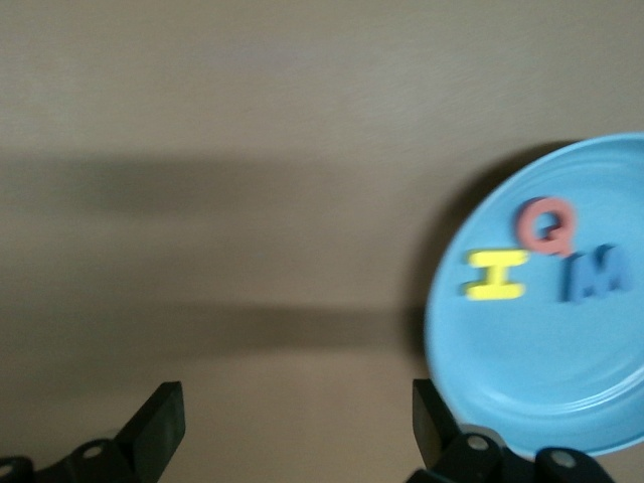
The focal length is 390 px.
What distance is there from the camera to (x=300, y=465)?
0.831 ft

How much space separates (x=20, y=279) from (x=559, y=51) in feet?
1.027

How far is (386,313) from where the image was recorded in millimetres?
231

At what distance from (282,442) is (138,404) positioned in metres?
0.092

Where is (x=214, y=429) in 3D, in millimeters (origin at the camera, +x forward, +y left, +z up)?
(243, 69, -117)

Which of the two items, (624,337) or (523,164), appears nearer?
(523,164)

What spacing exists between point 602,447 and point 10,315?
35.9 centimetres

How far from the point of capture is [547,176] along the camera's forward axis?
8.17 inches

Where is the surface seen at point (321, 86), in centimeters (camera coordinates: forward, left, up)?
(19.8, 0.1, 8.0)

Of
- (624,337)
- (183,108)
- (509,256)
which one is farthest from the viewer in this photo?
(624,337)

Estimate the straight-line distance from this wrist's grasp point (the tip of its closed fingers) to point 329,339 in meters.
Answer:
0.071

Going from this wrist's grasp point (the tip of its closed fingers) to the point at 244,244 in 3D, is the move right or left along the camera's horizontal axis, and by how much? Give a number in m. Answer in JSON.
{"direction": "left", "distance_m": 0.034}

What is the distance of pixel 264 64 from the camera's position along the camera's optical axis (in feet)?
0.635

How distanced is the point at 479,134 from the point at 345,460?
0.219 metres

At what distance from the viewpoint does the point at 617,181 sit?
0.700 feet

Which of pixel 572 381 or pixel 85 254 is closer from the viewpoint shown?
pixel 85 254

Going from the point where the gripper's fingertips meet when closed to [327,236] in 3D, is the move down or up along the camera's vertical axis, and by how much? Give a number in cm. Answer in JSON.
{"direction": "up", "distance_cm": 6.3}

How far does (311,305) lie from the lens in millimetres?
227

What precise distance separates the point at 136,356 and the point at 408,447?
0.596 feet

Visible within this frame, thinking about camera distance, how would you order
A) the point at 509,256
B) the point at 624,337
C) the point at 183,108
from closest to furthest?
the point at 183,108
the point at 509,256
the point at 624,337

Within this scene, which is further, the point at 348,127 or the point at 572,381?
the point at 572,381

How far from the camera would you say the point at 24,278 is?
210 mm

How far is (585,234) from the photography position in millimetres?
223

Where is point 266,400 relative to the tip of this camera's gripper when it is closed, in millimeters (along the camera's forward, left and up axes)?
(76, 25, -38)

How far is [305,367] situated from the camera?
0.776 ft

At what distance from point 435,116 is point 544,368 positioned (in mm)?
170

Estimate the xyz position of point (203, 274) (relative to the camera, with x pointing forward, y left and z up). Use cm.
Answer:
(21.8, 6.7, -1.7)
